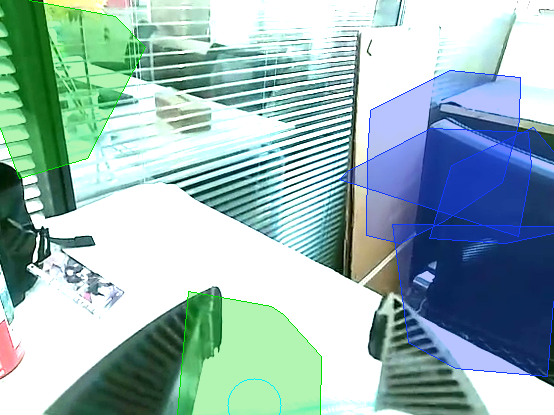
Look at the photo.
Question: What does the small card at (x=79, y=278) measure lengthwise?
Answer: 9 centimetres

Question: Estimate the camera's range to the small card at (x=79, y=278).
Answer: 49 centimetres

